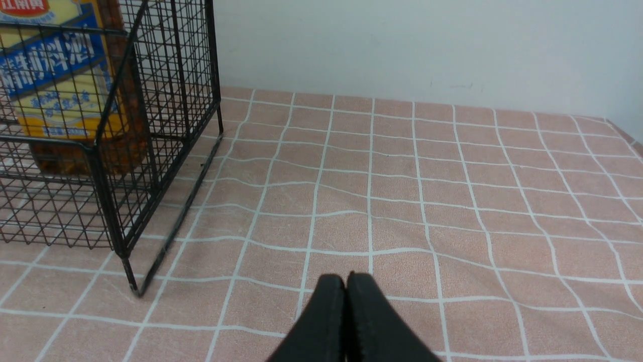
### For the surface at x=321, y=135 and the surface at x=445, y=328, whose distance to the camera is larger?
the surface at x=321, y=135

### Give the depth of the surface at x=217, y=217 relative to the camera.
37.8 cm

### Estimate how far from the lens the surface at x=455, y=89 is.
57.9 cm

